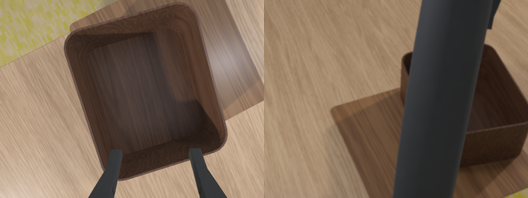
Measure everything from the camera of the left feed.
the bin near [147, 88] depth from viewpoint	0.290m
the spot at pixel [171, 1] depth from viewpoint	0.282m
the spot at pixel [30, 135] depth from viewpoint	0.311m
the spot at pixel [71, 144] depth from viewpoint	0.308m
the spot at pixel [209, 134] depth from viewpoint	0.247m
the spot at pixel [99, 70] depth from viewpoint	0.293m
